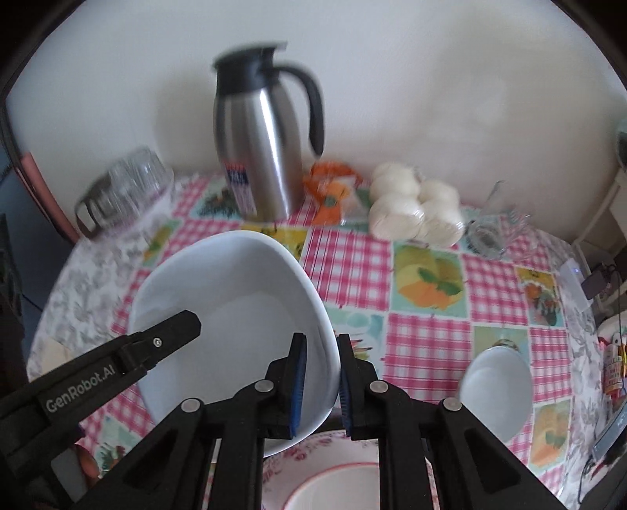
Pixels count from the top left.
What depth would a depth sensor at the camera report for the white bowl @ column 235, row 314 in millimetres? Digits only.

160

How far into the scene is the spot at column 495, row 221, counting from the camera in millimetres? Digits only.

294

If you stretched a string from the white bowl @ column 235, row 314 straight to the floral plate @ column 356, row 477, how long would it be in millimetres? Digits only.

154

